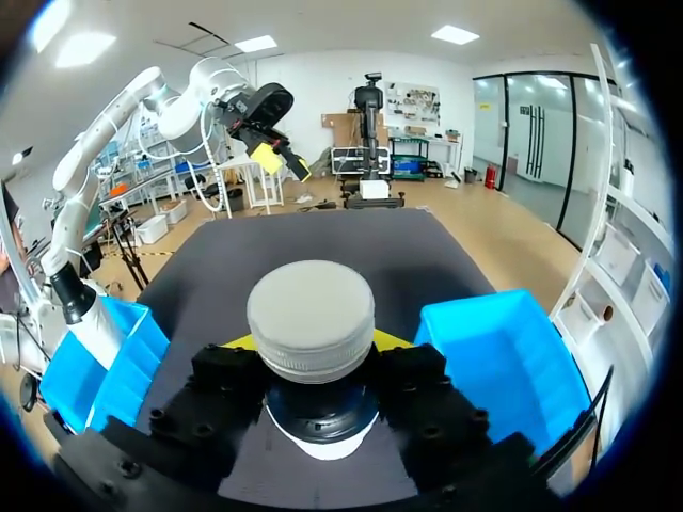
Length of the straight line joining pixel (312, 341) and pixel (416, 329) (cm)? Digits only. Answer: 25.9
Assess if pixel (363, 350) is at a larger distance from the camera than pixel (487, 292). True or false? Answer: False
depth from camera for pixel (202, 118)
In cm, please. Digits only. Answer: 32.5
